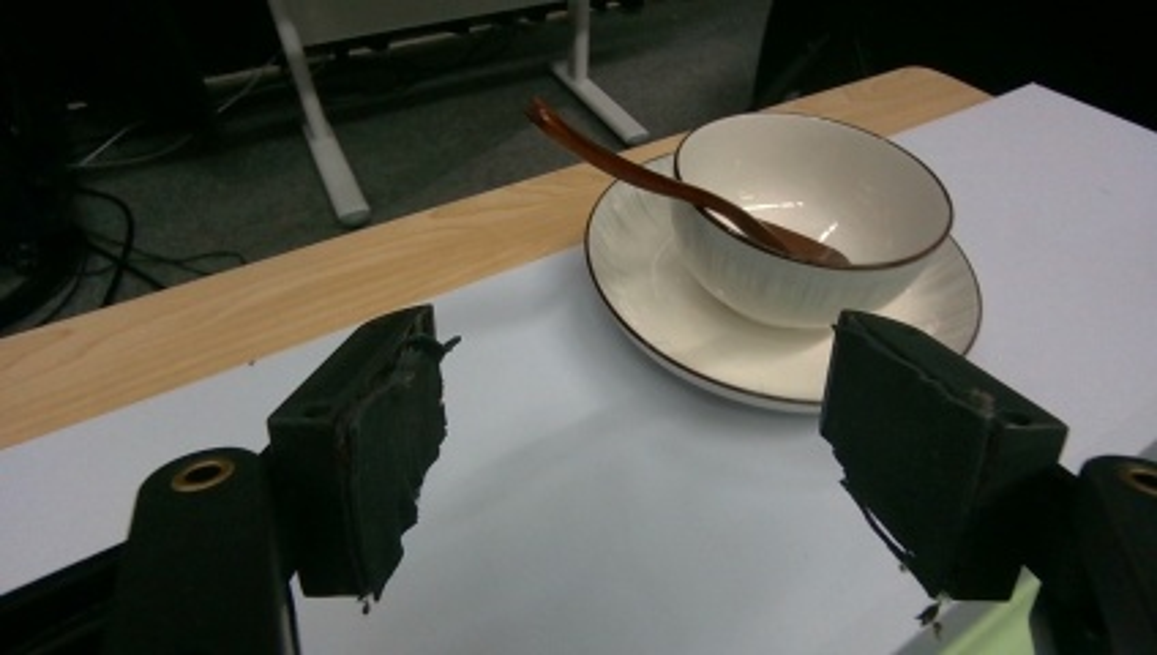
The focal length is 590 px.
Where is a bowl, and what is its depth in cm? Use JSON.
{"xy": [825, 181], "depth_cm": 28.5}
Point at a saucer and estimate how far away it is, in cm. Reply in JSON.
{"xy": [757, 361], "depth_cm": 26.3}
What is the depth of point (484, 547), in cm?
21.4
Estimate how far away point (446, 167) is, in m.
1.48
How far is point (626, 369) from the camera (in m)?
0.27
